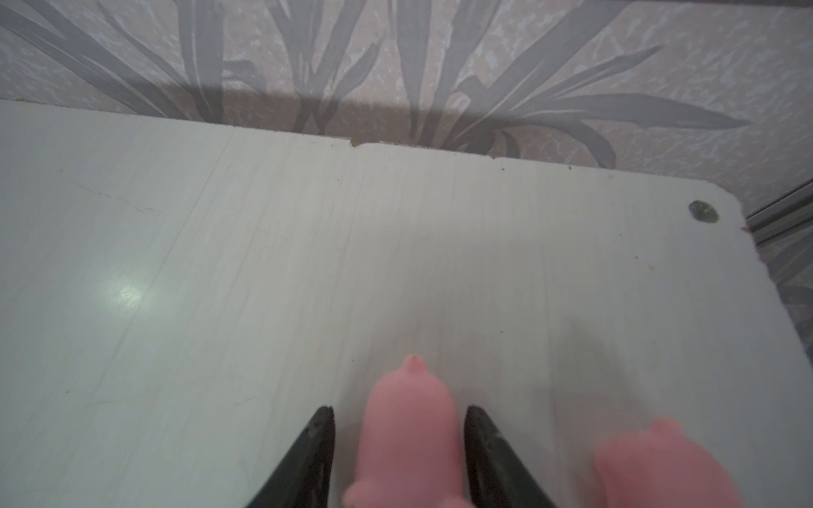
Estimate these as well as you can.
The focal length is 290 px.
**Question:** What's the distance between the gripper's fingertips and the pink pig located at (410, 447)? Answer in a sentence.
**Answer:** The gap from the gripper tips to the pink pig located at (410, 447) is around 0.018 m.

